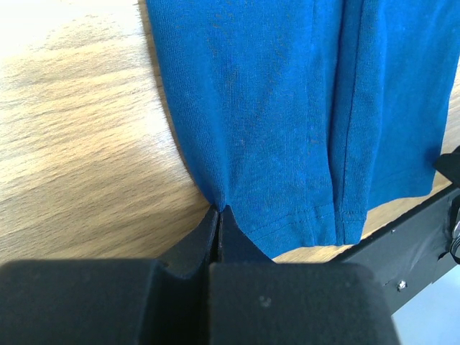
The axial distance from the jaws to the navy cloth seen at (307, 104) is 4.9 centimeters.
For alignment with the navy cloth seen at (307, 104), the direction of travel is right.
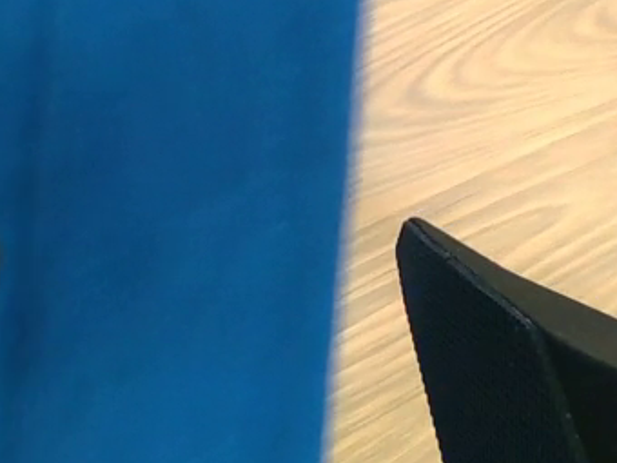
The axial distance from the jaws to the navy cloth seen at (131, 98) is 7.6 centimeters.
For alignment with the navy cloth seen at (131, 98), the direction of travel is left.
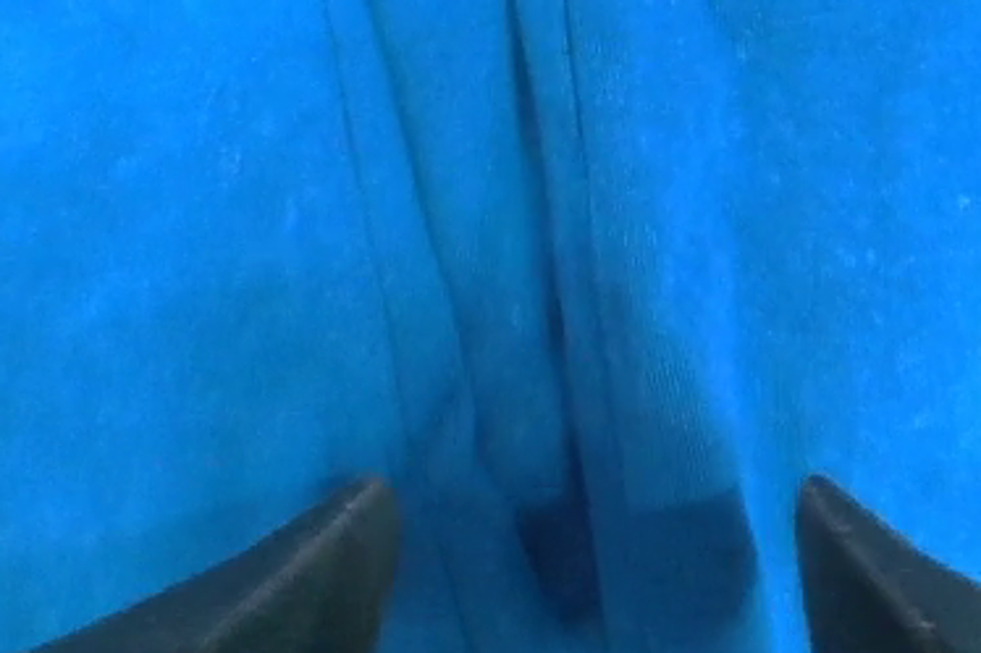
The axial distance from the jaws to the navy cloth seen at (586, 137) is 3.6 centimeters.
